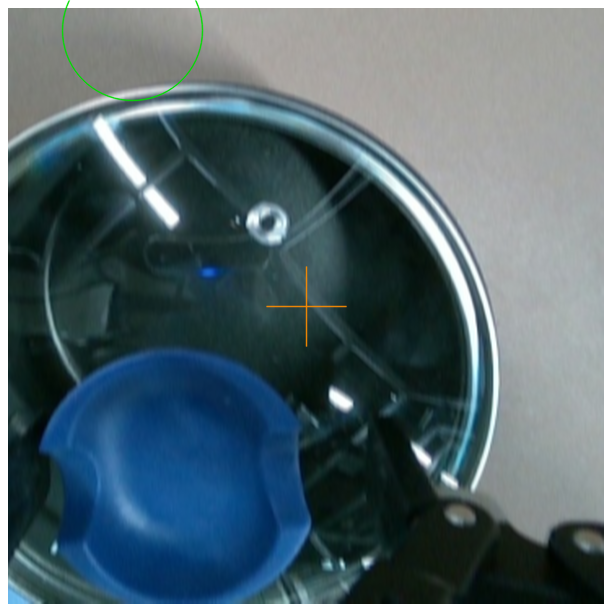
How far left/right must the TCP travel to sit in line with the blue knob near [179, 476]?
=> 5mm left
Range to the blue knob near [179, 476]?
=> 142mm
